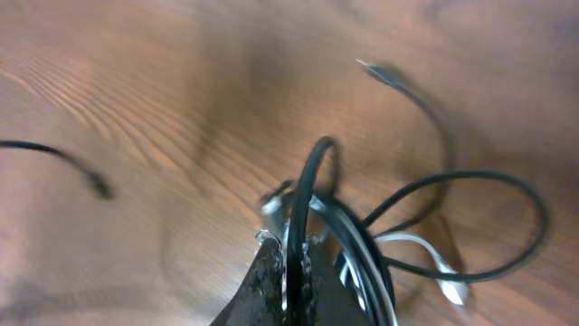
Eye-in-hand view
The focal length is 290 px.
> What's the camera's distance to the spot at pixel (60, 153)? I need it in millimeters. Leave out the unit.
406
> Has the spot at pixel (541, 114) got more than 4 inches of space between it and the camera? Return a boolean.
True
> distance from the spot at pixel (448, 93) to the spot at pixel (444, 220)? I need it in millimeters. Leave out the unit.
100
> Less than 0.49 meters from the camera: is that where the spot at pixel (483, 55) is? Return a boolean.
True
